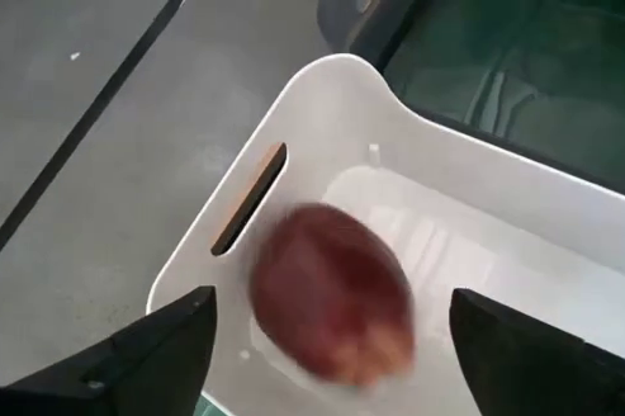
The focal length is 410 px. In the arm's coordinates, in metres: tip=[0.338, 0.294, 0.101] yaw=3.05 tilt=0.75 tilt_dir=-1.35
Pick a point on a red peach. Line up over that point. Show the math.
Red peach: at (332, 294)
Going straight down, the gripper lands at: (364, 328)
Error right in the image ~ -0.011 m
Error up in the image ~ 0.013 m
Image right, in the arm's axes = (cos(yaw), sin(yaw)) = (cos(3.05), sin(3.05)) = (-0.996, 0.091)
Image up, in the arm's axes = (-sin(yaw), cos(yaw)) = (-0.091, -0.996)
Move = error right * image right + error up * image up = -0.011 * (-0.996, 0.091) + 0.013 * (-0.091, -0.996) = (0.010, -0.014) m
New position = tip + move = (0.338, 0.294) + (0.010, -0.014) = (0.348, 0.280) m
Length of the move = sqrt(0.010**2 + (-0.014)**2) = 0.017 m
Lined up to begin with (within 0.02 m)? 0.017 < 0.02, so yes
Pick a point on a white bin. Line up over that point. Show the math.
White bin: at (309, 88)
Going straight down, the gripper lands at: (364, 328)
Error right in the image ~ -0.015 m
Error up in the image ~ 0.098 m
Image right, in the arm's axes = (cos(yaw), sin(yaw)) = (cos(3.05), sin(3.05)) = (-0.996, 0.091)
Image up, in the arm's axes = (-sin(yaw), cos(yaw)) = (-0.091, -0.996)
Move = error right * image right + error up * image up = -0.015 * (-0.996, 0.091) + 0.098 * (-0.091, -0.996) = (0.006, -0.099) m
New position = tip + move = (0.338, 0.294) + (0.006, -0.099) = (0.344, 0.195) m
Length of the move = sqrt(0.006**2 + (-0.099)**2) = 0.099 m
Lined up to begin with (within 0.02 m)? 0.099 >= 0.02, so no
